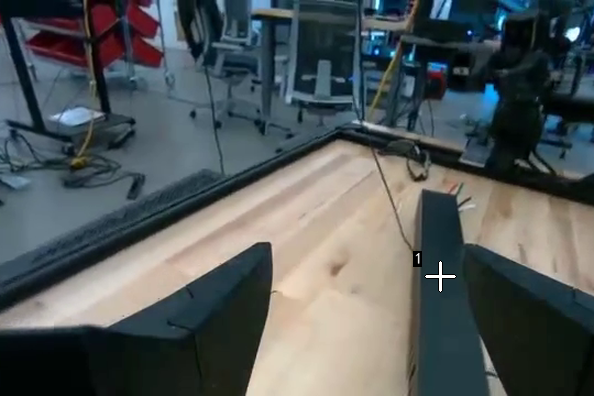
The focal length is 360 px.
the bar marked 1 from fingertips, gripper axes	9.1 cm right, 13.6 cm down, 21.2 cm forward.
